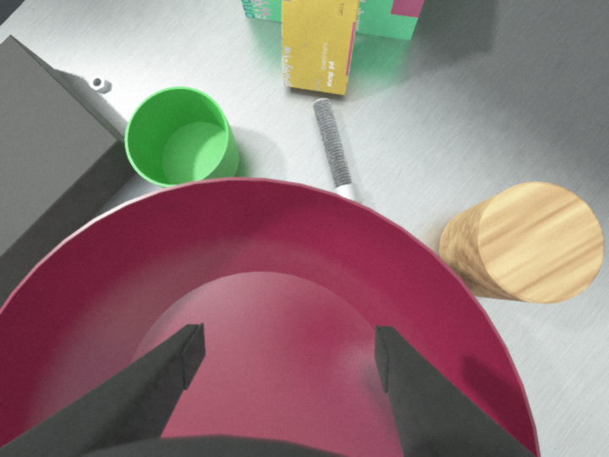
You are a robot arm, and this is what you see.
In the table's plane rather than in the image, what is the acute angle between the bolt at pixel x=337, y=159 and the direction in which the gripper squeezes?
75°
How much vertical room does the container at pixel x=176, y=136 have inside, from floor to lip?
4.0 centimeters
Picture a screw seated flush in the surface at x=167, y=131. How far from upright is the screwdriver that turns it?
82°
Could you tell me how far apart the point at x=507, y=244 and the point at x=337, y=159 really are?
10.9 centimeters
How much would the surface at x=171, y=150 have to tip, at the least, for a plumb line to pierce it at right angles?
0°
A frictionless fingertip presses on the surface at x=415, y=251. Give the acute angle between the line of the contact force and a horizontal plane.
7°
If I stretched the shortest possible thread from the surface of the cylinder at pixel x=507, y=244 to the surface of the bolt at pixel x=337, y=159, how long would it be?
5.3 centimeters
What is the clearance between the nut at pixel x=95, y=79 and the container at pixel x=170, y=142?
5.7 centimeters
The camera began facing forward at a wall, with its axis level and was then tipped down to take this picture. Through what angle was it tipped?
82°
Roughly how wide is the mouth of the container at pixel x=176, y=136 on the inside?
5.6 centimeters
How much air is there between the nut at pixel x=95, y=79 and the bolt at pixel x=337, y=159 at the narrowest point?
14.4 centimeters
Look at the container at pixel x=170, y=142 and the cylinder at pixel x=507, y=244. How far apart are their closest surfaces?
13.5 centimeters
